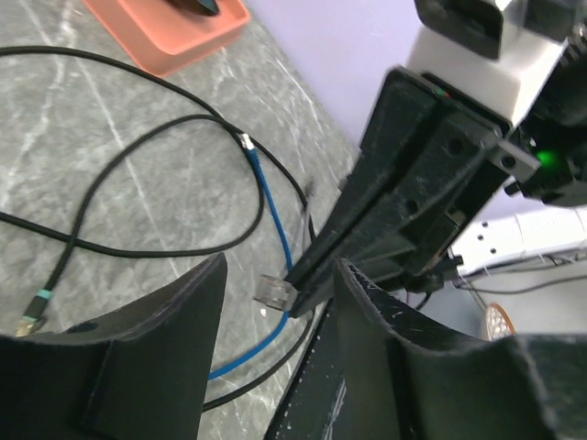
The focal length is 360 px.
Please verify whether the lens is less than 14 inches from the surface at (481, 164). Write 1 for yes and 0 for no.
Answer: 1
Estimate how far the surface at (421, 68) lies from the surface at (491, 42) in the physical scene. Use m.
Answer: Somewhere around 0.035 meters.
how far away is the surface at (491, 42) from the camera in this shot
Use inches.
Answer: Somewhere near 5.5 inches.
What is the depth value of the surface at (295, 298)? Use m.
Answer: Its depth is about 0.178 meters.
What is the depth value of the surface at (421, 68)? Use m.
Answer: The camera is 0.170 meters from the surface at (421, 68).
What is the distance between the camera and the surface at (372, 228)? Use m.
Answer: Approximately 0.171 meters.
